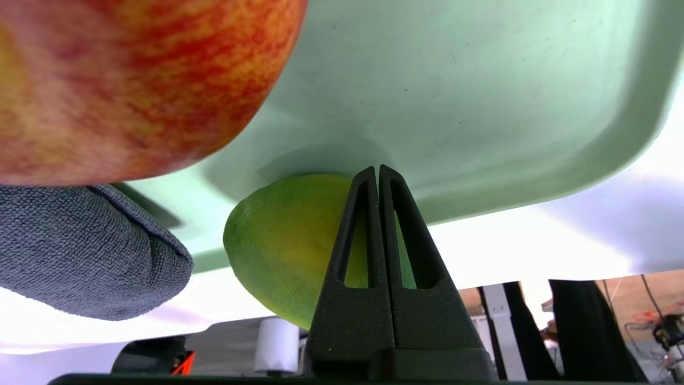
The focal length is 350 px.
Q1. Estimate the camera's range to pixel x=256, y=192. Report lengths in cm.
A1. Approx. 12.8 cm.

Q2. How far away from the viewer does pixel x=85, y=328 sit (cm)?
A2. Approx. 39.5 cm.

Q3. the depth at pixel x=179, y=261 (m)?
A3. Approx. 0.173 m.

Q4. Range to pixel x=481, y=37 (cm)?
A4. Approx. 10.1 cm.

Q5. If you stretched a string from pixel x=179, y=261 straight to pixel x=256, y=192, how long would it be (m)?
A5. Approx. 0.075 m.

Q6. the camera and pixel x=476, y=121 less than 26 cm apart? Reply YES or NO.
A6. YES.

